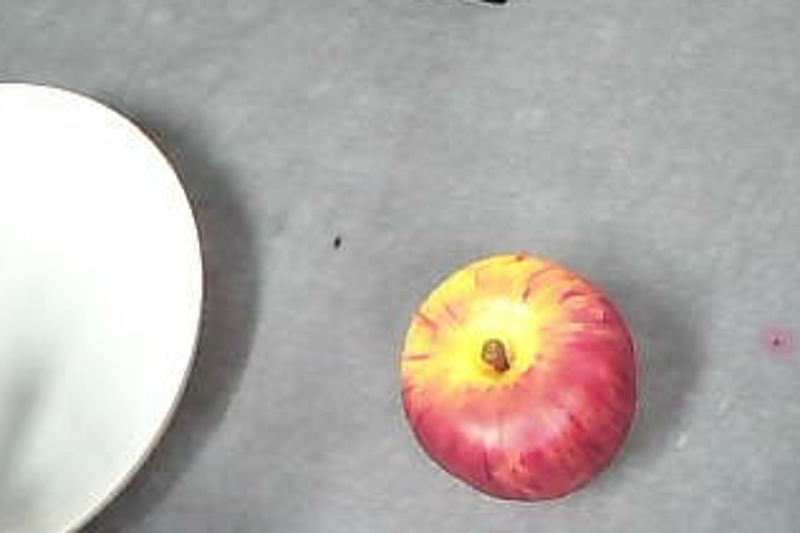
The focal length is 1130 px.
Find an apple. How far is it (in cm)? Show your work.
Position in the image: (518, 347)
Edges: (518, 253), (518, 498)
Size in the image = 498 - 253 = 245 px
True size ≈ 7.2 cm
Distance = focal length * true size / size in the image = 1130 * 7.2 / 245 = 33.2 cm
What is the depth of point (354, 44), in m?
0.457
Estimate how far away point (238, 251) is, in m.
0.434
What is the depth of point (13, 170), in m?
0.460
